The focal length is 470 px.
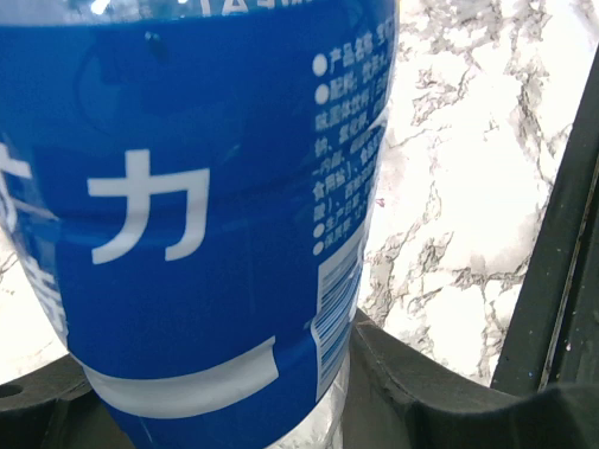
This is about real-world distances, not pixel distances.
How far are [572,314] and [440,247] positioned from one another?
3.83 inches

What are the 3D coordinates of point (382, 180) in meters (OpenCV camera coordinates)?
(0.058, -0.030, 0.331)

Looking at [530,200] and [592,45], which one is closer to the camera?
[530,200]

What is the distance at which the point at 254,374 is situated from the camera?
0.219 feet

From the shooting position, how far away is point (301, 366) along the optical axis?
0.073 metres

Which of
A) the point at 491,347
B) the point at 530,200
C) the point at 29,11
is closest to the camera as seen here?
the point at 29,11

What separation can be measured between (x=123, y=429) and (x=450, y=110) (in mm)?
360

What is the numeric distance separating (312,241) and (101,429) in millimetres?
53

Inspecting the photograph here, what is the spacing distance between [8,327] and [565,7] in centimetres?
55.7

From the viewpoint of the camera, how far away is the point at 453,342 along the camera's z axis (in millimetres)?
281

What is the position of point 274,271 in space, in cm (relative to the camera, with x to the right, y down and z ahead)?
(-0.3, 0.6, 6.0)

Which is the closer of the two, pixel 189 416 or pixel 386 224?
pixel 189 416

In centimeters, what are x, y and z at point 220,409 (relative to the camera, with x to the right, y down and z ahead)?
(-1.2, 2.8, 6.7)

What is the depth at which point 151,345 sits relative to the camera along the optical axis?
59mm

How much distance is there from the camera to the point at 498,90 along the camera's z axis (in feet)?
1.321

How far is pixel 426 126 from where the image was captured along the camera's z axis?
36.6 centimetres

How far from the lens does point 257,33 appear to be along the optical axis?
0.157 feet

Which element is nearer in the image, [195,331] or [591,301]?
[195,331]

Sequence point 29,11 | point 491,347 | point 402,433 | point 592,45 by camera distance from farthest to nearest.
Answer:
point 592,45
point 491,347
point 402,433
point 29,11

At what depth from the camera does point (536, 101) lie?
40.5 centimetres

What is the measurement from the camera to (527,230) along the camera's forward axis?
0.335 m

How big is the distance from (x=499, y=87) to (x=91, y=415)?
0.416 meters

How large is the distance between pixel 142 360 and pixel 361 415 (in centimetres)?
5.4
